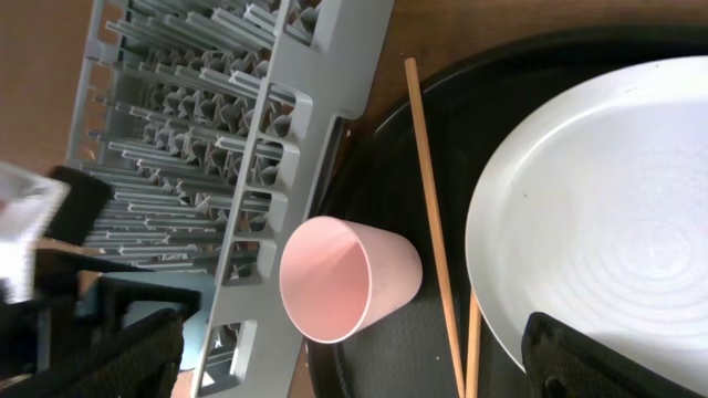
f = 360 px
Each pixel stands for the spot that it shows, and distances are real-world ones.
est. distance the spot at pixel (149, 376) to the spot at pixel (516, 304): 21 cm
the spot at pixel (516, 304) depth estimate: 22 cm
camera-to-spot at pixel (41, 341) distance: 19 cm
